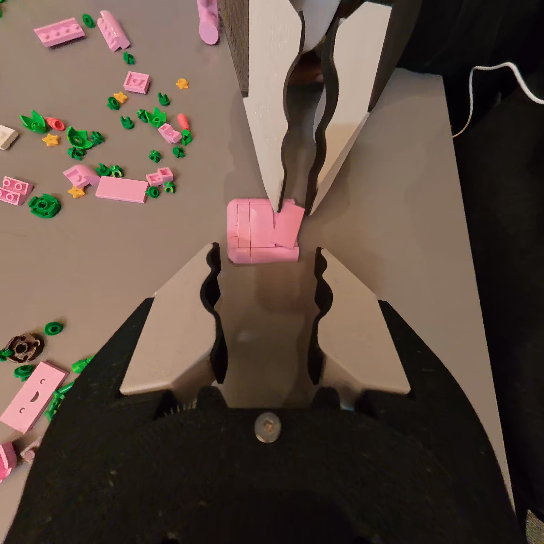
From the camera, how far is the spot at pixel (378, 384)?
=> 6.3 centimetres
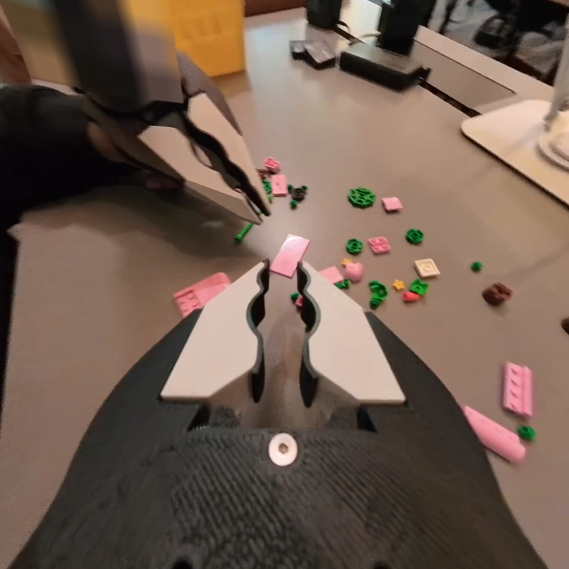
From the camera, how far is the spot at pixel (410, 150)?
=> 30.6 centimetres
